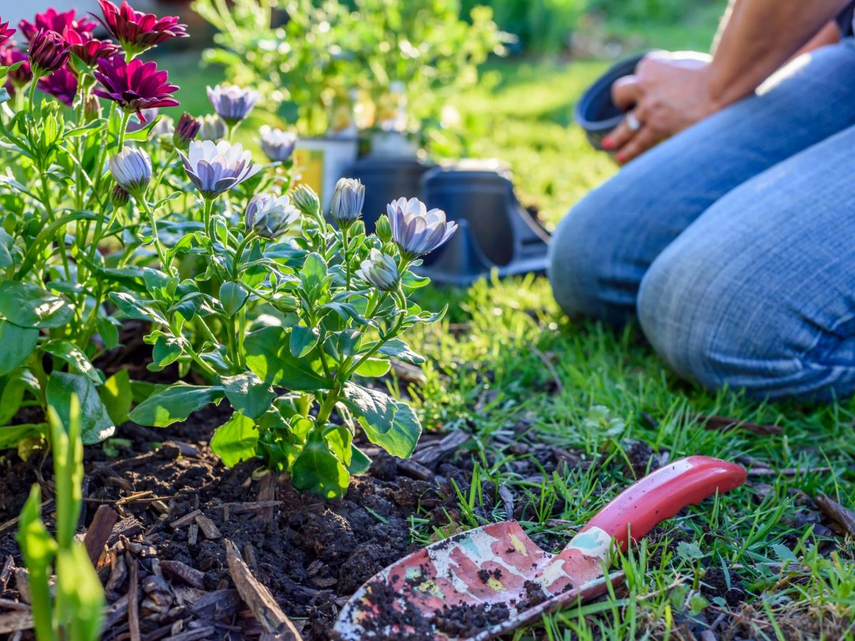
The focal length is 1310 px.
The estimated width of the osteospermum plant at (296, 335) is 223mm.
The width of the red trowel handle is 35mm.
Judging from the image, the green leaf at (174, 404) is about 69mm long.
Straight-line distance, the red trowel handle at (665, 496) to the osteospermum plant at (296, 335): 300mm.
